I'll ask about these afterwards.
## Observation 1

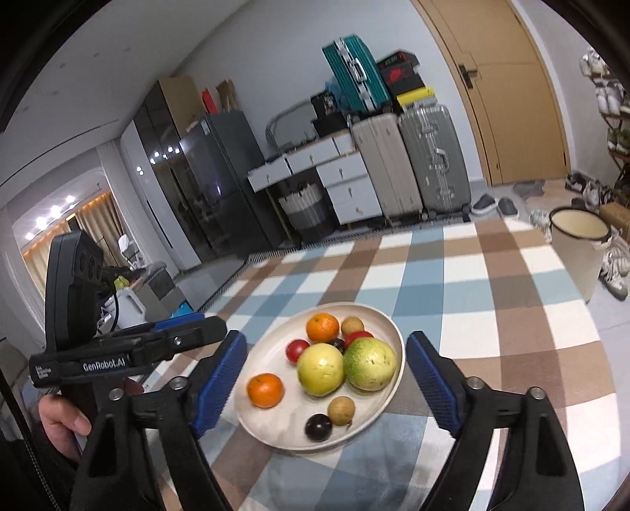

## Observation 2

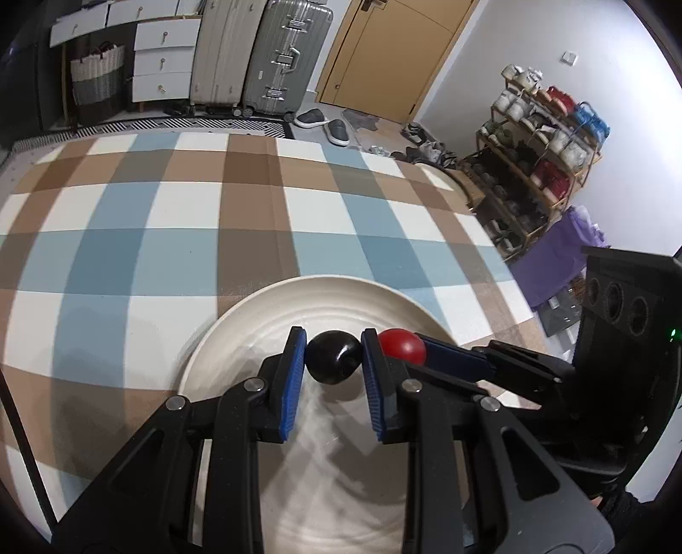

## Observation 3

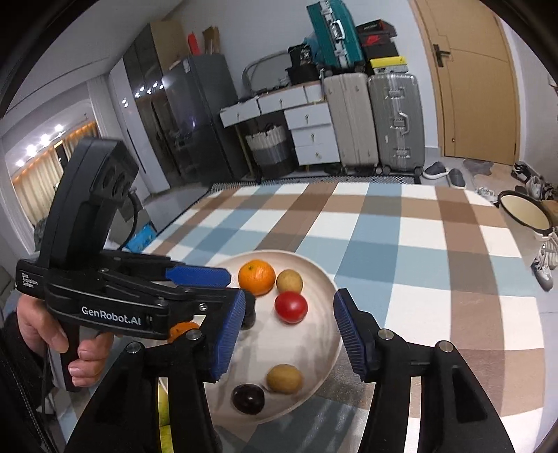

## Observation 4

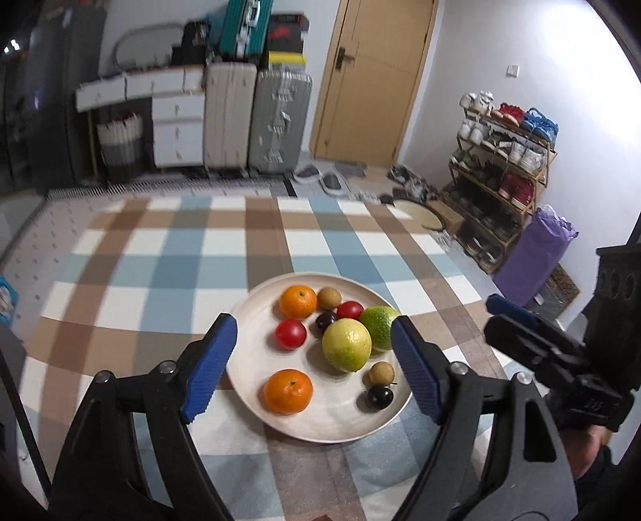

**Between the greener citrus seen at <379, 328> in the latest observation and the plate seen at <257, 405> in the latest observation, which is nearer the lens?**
plate

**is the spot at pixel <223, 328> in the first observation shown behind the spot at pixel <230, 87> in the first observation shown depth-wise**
no

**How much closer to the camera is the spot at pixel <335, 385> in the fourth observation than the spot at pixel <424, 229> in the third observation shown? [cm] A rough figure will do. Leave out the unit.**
4

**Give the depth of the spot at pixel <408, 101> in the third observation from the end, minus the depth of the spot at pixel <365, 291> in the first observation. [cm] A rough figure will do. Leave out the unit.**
158

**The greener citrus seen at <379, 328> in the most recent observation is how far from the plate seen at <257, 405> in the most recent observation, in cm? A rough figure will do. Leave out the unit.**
14

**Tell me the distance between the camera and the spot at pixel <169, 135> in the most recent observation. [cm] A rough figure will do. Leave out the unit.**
126

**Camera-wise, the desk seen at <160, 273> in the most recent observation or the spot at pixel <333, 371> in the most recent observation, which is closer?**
spot at pixel <333, 371> in the most recent observation

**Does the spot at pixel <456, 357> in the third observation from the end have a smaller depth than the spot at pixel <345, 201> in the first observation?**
yes

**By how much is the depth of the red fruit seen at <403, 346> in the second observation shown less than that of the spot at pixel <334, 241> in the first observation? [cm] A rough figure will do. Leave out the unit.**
174

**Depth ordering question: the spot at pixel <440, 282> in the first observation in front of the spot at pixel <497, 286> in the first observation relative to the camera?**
no

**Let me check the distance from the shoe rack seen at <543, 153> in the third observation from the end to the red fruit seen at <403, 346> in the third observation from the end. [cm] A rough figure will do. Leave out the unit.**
152

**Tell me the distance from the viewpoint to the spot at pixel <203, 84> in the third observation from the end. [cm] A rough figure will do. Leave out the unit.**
102

